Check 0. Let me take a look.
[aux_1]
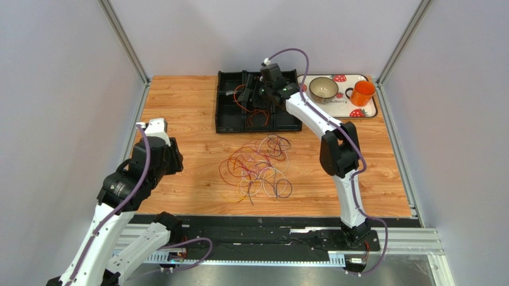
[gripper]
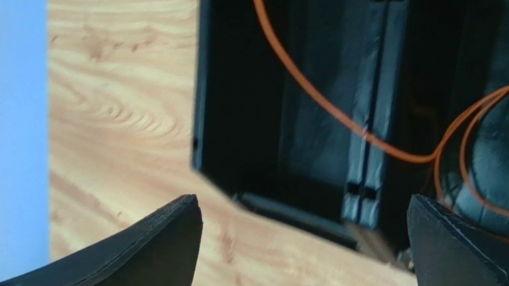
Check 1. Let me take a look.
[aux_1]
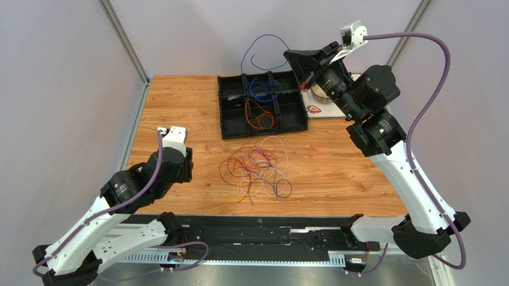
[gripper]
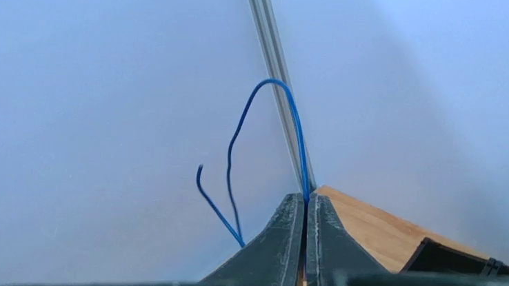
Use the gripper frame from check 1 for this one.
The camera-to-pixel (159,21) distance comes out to 80.3 cm.
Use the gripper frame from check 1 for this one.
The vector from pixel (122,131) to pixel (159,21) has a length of 20.4 cm.
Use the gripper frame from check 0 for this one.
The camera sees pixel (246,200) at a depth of 30.6 cm.
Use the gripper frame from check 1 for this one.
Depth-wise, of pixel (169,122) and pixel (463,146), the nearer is pixel (463,146).
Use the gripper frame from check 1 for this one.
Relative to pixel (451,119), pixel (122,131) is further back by 13.8 cm.
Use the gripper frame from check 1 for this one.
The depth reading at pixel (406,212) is 87.4 cm.
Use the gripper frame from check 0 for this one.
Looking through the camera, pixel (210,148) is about 28.1 cm away.
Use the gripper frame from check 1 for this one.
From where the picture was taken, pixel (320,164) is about 103.6 cm away.
